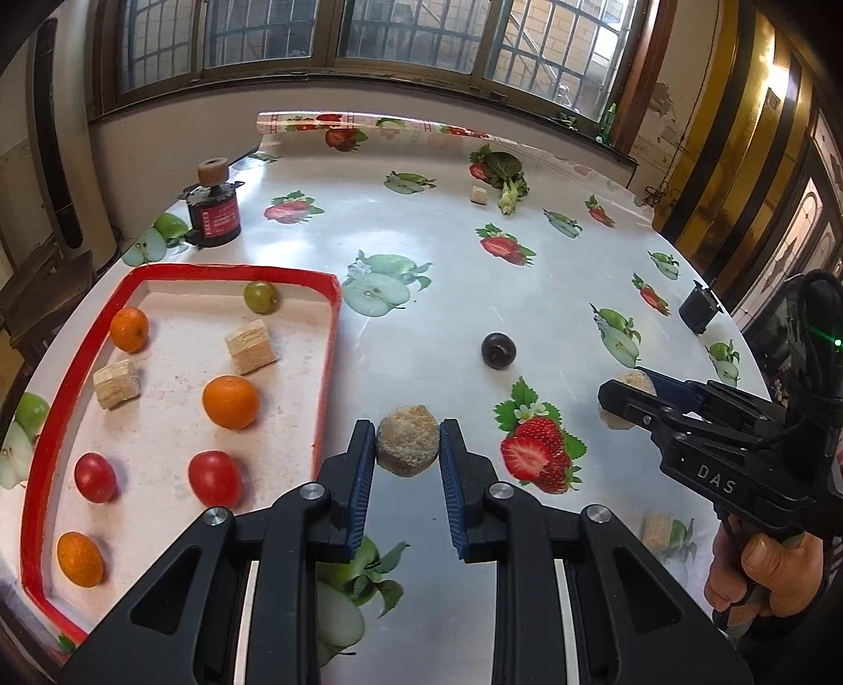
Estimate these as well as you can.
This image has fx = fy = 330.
(1) If the green grape at (261,296) and the dark plum traded places, would the green grape at (261,296) end up to the right or left of the dark plum?
(a) right (b) left
Solution: a
(2) To centre the green grape at (261,296) in the next shot, should the wrist yaw left or right?
(a) right (b) left
Solution: b
(3) Making a two-panel strip of the red-labelled jar and the dark plum arranged as they are in the photo, which panel goes on the left, the red-labelled jar or the dark plum?
(a) the dark plum (b) the red-labelled jar
Solution: b
